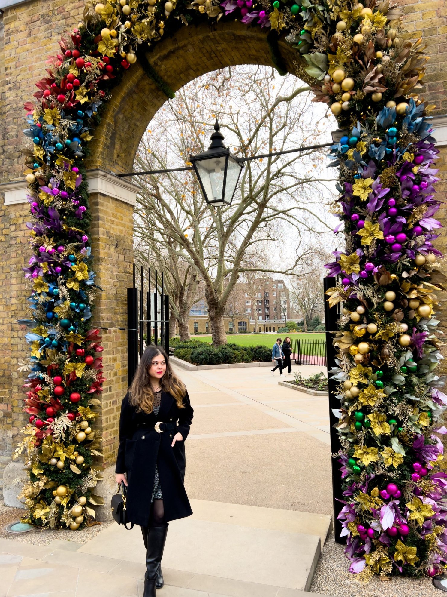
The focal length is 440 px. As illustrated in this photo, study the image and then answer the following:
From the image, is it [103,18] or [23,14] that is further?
[23,14]

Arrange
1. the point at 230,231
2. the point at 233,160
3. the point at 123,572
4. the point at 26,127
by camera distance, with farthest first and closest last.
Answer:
1. the point at 230,231
2. the point at 26,127
3. the point at 233,160
4. the point at 123,572

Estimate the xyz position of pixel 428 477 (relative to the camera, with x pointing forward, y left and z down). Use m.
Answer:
(3.46, -1.61, 1.40)

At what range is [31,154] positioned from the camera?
479cm

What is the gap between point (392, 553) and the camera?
3439 millimetres

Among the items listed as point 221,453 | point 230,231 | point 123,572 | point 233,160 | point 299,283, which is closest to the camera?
point 123,572

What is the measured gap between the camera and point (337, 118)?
3.74 m

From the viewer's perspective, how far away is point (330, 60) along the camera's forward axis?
11.8 ft

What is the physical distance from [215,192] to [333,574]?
3575mm

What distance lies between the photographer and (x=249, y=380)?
16414 mm

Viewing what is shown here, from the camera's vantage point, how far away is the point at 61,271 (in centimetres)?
462

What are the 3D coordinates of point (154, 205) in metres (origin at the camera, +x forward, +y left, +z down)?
(20.39, 3.21, -4.31)

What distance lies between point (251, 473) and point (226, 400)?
5823 millimetres

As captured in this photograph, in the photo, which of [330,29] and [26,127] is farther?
[26,127]

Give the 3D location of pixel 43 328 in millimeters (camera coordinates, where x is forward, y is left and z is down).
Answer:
(4706, 1912, 316)

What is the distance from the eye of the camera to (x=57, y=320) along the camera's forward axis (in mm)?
4665

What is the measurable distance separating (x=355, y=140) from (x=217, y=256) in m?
20.8

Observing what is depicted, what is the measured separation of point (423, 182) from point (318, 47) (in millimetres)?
1447

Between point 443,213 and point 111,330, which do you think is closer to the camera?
point 443,213

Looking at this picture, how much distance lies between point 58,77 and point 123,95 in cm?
69

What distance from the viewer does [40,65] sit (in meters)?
5.33

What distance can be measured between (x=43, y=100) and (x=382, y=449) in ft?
15.5

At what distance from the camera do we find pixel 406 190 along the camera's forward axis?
3424 mm
